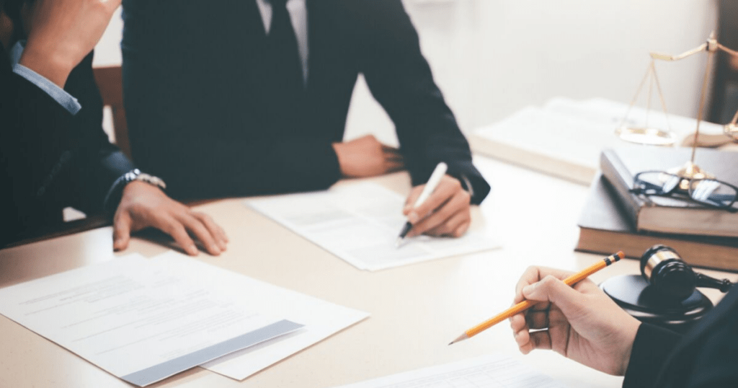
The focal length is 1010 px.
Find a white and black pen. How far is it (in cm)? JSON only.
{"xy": [424, 197], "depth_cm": 124.3}
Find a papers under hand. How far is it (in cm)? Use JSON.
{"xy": [361, 226], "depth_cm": 126.2}
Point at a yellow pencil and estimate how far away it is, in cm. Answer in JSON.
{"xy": [530, 303], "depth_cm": 95.7}
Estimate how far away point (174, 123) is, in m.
1.391
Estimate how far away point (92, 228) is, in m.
1.242
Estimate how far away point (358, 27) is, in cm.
155.1
